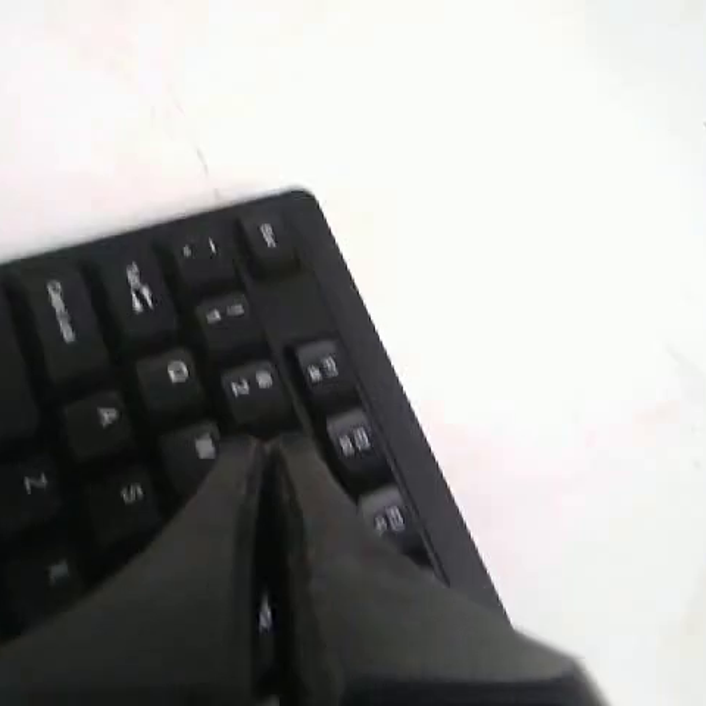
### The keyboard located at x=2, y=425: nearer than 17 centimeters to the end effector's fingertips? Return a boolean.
True

